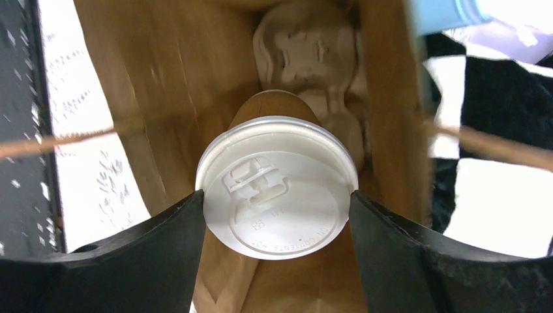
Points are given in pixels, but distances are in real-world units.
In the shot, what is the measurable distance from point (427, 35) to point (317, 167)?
1.353ft

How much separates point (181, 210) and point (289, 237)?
62 mm

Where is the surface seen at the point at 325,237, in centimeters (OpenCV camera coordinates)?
(2.5, 4.1, 14.9)

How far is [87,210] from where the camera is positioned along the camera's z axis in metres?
0.28

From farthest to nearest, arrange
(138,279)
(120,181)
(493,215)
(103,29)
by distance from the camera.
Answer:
(493,215) > (120,181) > (103,29) > (138,279)

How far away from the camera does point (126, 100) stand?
0.12 metres

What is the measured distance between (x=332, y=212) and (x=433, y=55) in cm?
39.2

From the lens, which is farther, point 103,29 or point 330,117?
point 330,117

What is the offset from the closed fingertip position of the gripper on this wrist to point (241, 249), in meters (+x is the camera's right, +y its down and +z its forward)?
(-0.020, 0.031, 0.005)

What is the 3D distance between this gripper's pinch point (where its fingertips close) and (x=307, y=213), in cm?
1.9

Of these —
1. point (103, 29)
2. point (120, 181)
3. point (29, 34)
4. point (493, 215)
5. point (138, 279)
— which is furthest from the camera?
point (493, 215)

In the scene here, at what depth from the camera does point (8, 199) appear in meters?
0.25

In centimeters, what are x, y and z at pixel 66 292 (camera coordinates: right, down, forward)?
(-4.0, 2.5, 5.2)

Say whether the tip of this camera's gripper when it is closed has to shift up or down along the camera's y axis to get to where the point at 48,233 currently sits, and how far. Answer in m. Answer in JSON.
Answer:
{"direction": "down", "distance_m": 0.053}

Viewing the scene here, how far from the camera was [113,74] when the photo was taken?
0.387 ft

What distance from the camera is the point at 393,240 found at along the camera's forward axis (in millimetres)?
87

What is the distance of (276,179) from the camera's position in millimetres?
132

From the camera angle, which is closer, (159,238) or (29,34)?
(159,238)

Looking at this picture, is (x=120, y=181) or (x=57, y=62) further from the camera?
(x=120, y=181)

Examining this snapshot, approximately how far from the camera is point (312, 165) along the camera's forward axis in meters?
0.13

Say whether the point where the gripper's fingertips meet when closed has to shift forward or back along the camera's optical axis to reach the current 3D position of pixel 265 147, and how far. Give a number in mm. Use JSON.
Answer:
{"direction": "back", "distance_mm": 22}

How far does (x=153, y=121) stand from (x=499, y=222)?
1.490 ft

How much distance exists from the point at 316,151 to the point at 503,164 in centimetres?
38.5

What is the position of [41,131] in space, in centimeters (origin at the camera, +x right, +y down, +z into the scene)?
(-21.2, -2.5, 24.9)

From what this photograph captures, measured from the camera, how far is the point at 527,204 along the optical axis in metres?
0.38

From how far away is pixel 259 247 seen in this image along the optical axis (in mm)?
153

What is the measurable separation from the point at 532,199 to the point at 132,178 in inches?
19.94
